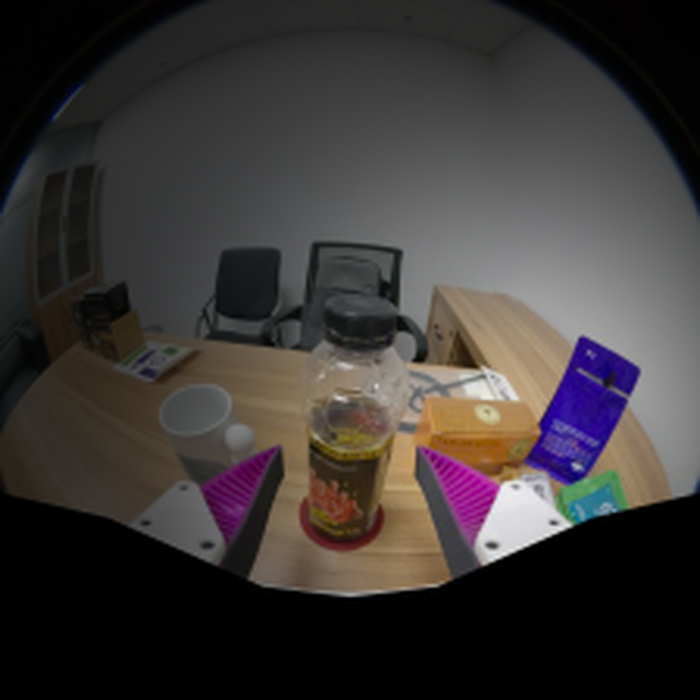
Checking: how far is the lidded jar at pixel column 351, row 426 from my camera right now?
14.4 cm
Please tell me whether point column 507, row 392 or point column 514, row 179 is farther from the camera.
point column 514, row 179
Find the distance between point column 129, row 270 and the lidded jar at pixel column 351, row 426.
248.7 cm
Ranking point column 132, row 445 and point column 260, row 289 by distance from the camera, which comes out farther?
point column 260, row 289
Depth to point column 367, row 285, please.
107.4 cm
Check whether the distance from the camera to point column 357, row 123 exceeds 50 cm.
yes
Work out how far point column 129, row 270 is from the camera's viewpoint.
163.1 cm
